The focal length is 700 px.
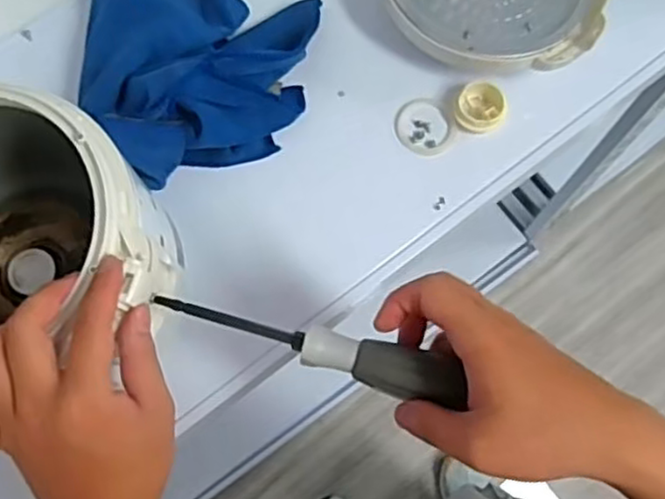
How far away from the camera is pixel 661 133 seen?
167.7 centimetres

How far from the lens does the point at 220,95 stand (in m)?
0.594

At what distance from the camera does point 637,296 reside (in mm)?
1560

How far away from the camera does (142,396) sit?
0.390 metres

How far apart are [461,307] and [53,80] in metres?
0.466

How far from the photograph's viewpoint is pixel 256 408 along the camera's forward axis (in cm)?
149.9

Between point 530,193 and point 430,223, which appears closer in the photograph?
point 430,223

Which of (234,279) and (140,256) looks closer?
(140,256)

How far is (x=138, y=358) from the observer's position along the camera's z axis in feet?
1.306

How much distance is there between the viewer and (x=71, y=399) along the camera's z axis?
35.4cm

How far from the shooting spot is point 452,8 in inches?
24.18

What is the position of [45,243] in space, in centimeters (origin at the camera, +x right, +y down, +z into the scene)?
(-21.2, -0.4, 51.9)

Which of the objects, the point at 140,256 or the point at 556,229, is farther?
the point at 556,229

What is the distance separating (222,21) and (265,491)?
1.111m

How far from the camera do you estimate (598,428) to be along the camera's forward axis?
349 millimetres

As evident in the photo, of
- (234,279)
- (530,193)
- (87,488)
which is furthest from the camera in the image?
(530,193)

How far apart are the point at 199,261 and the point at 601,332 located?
3.956 feet

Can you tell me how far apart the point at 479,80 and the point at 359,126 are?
0.375 ft

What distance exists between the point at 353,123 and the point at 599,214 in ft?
3.714

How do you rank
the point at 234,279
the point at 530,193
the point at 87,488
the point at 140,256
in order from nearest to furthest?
the point at 87,488
the point at 140,256
the point at 234,279
the point at 530,193

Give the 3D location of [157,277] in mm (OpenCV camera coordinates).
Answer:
(-117, 19, 469)

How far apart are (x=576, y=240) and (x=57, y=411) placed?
4.639 feet

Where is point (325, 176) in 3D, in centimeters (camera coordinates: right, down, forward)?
(-0.6, -6.5, 62.5)
